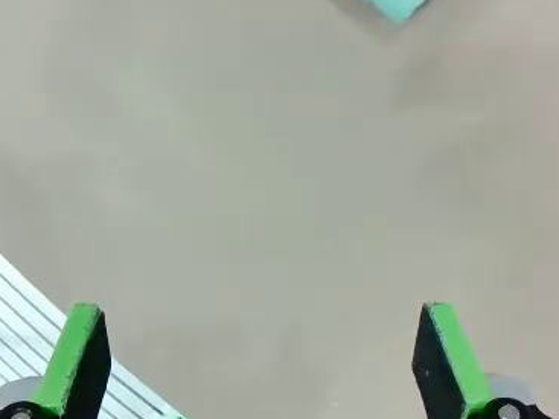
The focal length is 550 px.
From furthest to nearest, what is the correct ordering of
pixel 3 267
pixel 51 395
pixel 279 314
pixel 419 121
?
pixel 3 267, pixel 279 314, pixel 419 121, pixel 51 395

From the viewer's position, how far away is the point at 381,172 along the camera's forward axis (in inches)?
12.40

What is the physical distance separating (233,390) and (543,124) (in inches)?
11.02

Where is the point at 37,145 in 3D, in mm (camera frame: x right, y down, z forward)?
(-162, -42, 344)

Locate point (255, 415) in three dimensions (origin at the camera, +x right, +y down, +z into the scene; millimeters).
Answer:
(-17, 157, 403)

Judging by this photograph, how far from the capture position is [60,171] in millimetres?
349

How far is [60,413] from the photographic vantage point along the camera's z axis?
9.9cm

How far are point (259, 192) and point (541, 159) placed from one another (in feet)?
0.555

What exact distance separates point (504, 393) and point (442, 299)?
9.73 inches

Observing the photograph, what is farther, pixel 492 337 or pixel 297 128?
pixel 492 337

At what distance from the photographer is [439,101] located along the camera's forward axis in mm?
294

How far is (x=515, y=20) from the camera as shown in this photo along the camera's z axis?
0.270 meters

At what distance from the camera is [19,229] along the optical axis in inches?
14.70

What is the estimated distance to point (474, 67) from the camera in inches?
11.17

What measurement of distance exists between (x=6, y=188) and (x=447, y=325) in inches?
13.21

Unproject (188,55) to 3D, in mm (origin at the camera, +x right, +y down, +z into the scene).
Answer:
(-52, -88, 305)

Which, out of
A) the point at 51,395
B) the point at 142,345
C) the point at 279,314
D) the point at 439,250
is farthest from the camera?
the point at 142,345

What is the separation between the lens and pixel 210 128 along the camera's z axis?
12.64 inches

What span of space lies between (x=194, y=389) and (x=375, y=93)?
255mm

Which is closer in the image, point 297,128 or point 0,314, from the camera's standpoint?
point 297,128

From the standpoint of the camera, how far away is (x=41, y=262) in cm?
38.1

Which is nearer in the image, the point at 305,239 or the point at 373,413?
the point at 305,239

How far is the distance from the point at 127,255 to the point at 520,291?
0.261 meters
